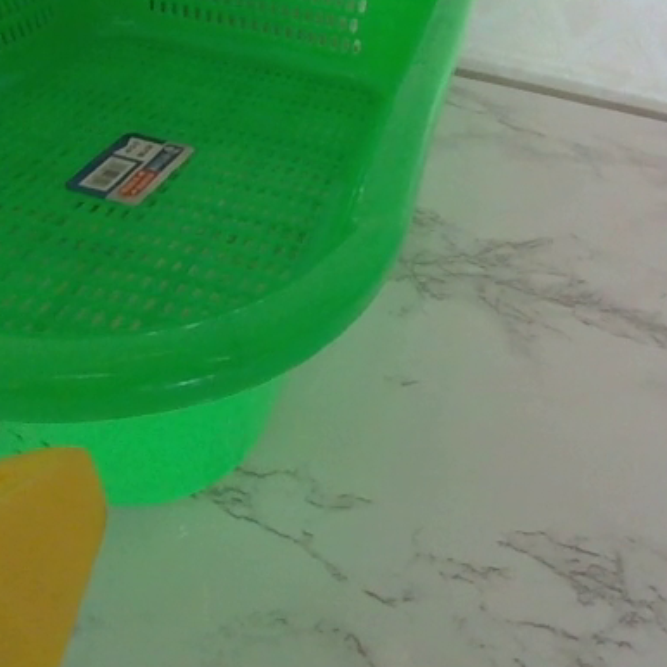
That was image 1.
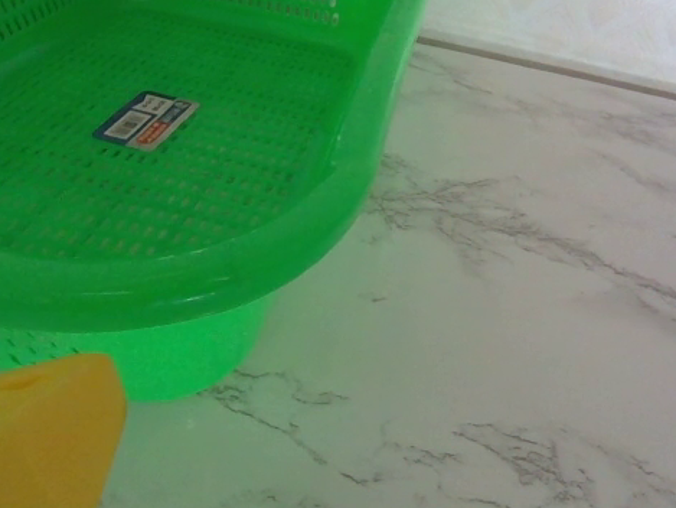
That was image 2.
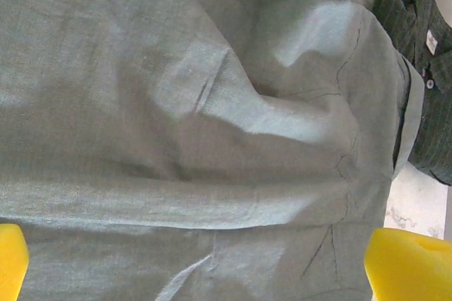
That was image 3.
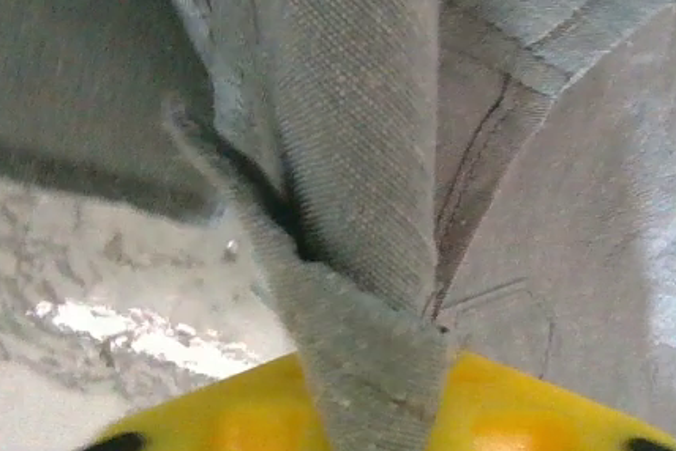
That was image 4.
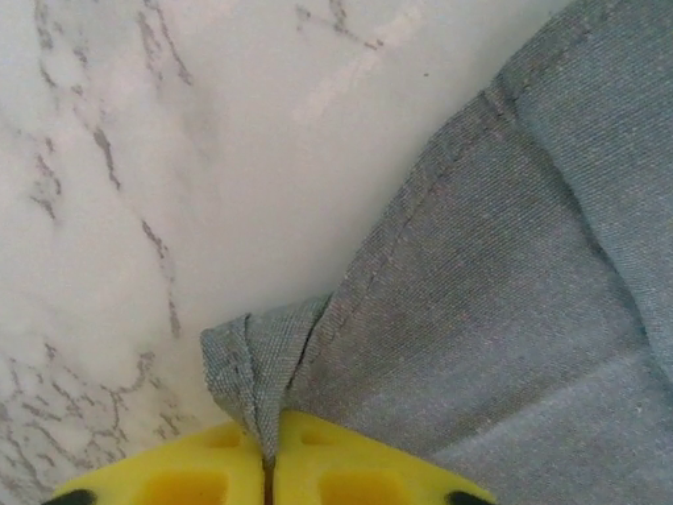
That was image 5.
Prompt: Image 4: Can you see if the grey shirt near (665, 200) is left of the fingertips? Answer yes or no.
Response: No.

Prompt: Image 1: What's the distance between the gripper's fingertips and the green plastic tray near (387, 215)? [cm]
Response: The fingertips are 7.8 cm from the green plastic tray near (387, 215).

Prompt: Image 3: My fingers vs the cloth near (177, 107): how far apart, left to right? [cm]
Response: Roughly 1.4 cm to the left for the cloth near (177, 107).

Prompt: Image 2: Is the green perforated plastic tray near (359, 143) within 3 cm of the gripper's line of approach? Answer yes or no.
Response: Yes.

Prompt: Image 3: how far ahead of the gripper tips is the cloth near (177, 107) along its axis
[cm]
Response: Around 15.1 cm to go.

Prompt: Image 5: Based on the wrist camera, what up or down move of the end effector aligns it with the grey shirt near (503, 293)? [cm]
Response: 2.8 cm up relative to the gripper axis.

